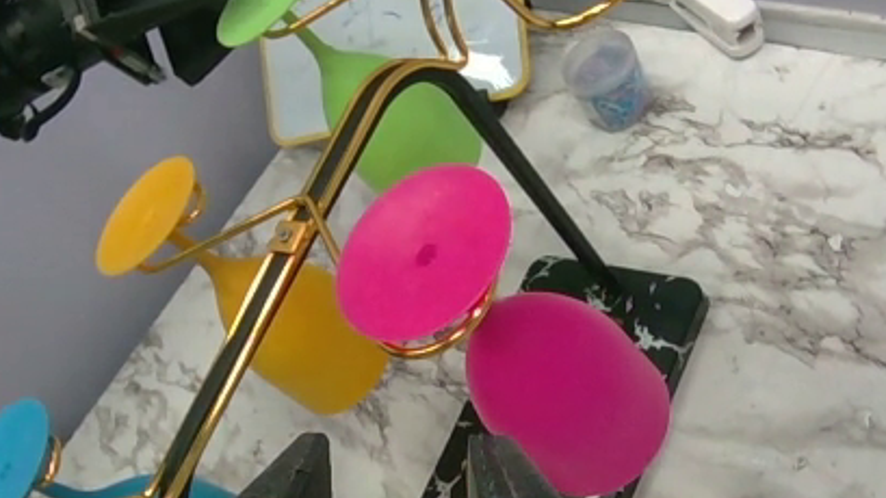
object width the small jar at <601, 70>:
5.3 centimetres
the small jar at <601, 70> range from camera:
65.8 centimetres
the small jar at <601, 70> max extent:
7.9 centimetres
